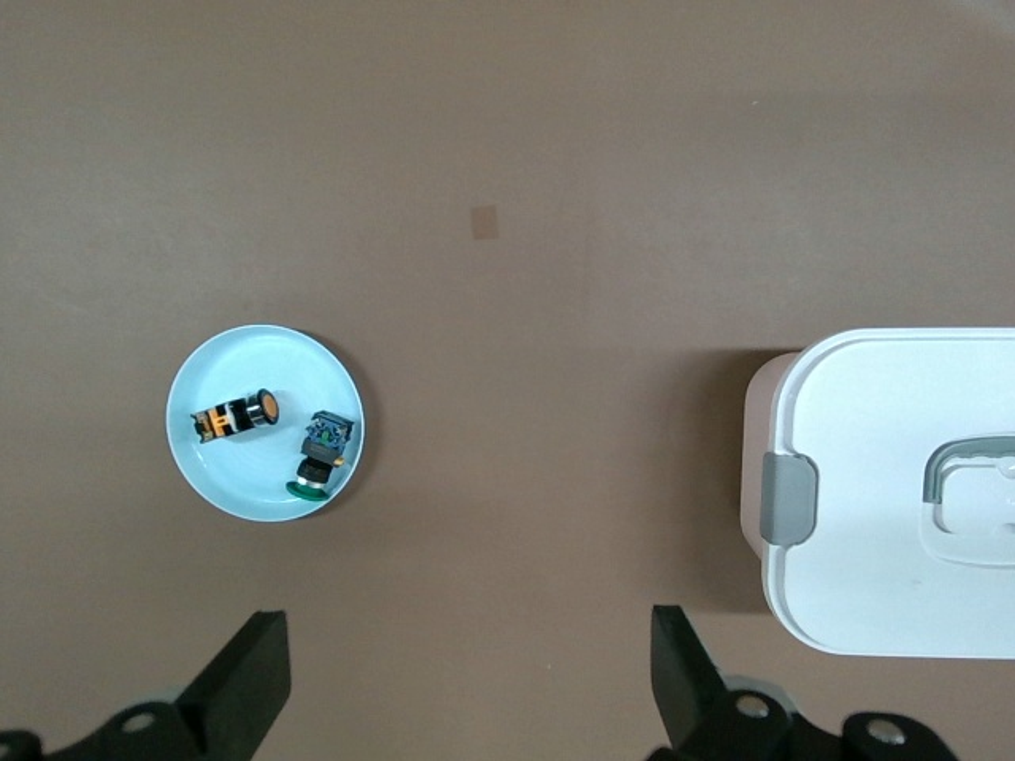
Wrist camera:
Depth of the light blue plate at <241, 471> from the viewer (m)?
0.591
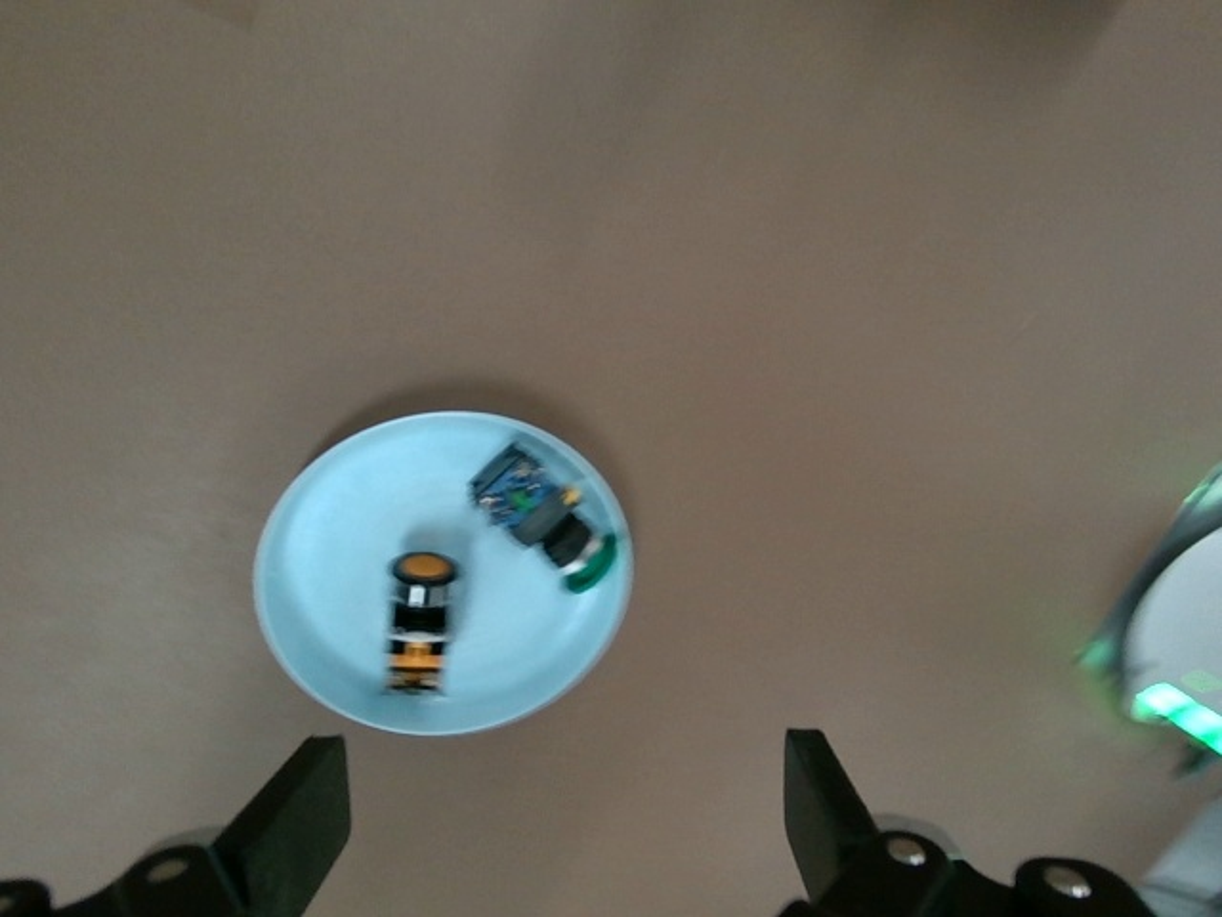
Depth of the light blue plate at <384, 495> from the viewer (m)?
0.372
